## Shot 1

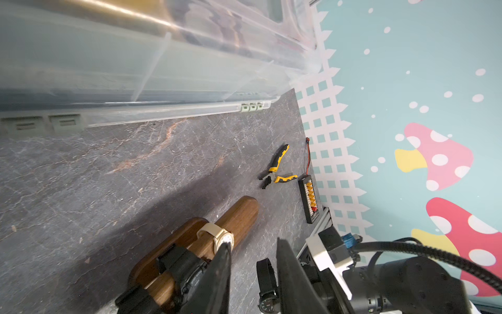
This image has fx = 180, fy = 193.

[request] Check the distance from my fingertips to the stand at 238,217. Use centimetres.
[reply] 18.4 centimetres
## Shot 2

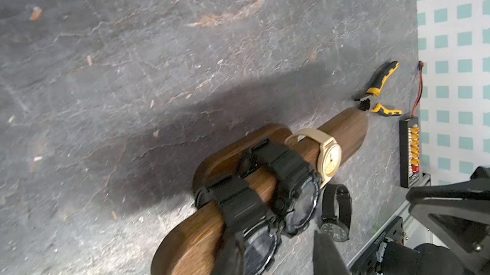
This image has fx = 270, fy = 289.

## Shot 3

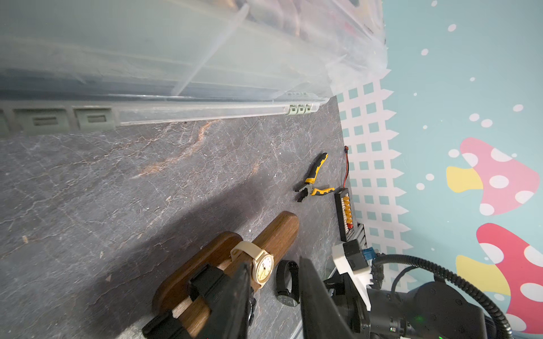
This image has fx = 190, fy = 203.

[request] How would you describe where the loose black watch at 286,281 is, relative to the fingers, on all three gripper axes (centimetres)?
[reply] 2.4 centimetres to the right, 25.8 centimetres down and 16.4 centimetres forward
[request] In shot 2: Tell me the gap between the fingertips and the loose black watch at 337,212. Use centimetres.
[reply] 32.6 centimetres
